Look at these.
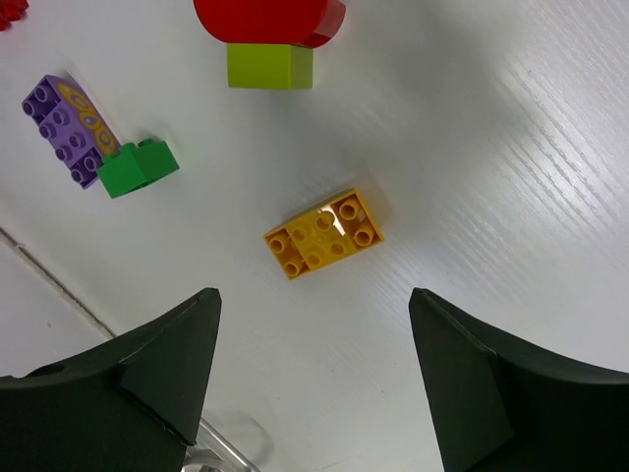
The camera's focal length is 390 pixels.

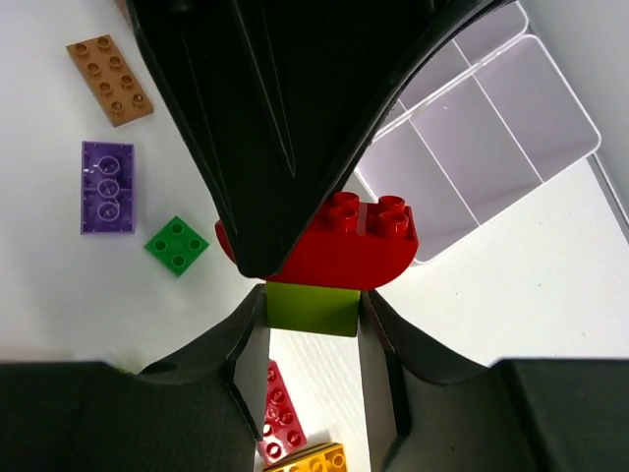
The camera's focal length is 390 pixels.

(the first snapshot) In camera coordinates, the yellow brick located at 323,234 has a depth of 21.1 centimeters.
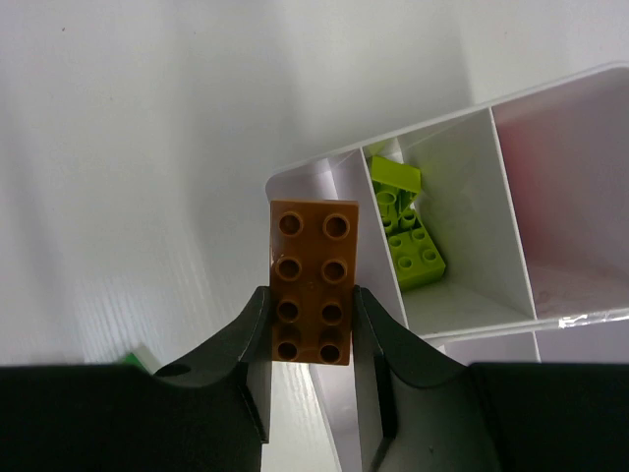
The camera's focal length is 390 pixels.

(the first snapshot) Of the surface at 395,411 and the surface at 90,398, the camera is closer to the surface at 90,398.
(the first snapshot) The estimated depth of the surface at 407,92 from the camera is 18.8 centimeters.
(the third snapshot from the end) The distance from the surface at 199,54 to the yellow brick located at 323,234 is 12.1 centimeters.
